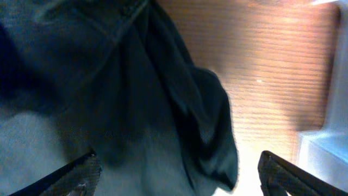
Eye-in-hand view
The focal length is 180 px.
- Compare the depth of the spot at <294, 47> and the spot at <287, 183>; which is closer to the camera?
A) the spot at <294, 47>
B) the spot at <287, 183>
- B
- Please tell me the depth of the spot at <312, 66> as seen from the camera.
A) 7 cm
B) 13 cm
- B
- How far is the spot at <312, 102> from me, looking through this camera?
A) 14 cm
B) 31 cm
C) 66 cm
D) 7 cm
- A
